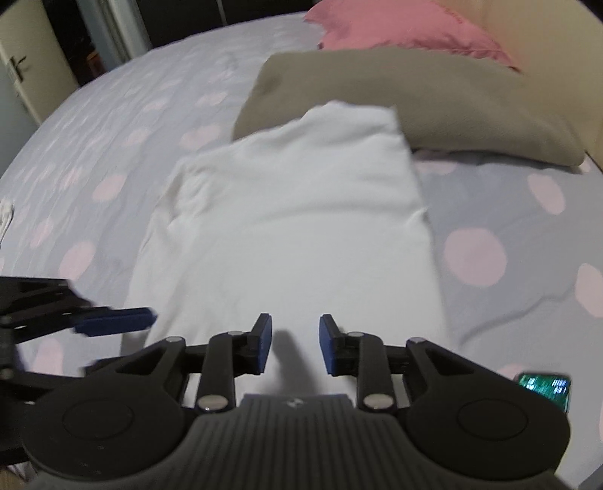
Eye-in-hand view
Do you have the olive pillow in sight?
Yep.

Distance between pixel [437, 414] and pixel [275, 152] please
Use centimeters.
27.2

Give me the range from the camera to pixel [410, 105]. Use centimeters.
28.4

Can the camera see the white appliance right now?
Nope.

